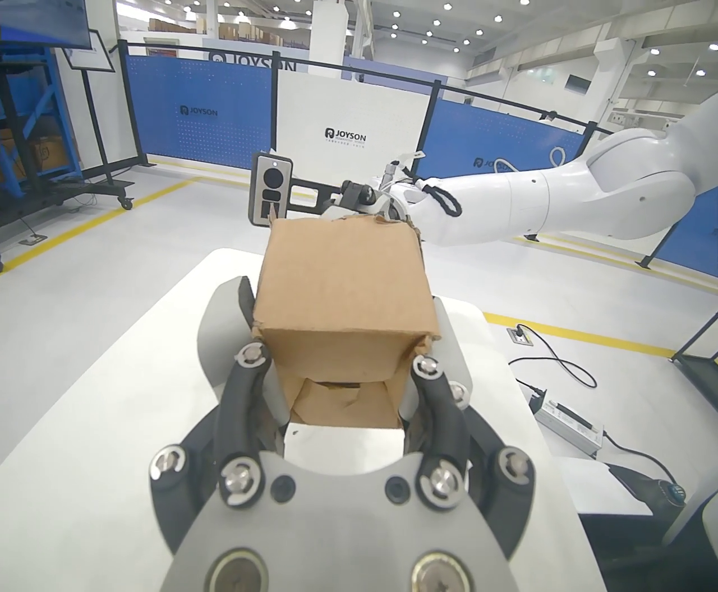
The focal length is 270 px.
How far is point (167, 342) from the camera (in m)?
0.363
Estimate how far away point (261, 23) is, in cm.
402.4
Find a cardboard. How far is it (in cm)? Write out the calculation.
Position in the image: (345, 313)
Endpoints: (254, 318), (438, 323)
Apparent span = √((438 - 254)² + (323 - 318)²) = 184 px
Real span ≈ 6.7 cm
Distance from the camera = focal length × real span / apparent span = 270 × 6.7 / 184 = 9.8 cm
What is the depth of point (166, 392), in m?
0.307
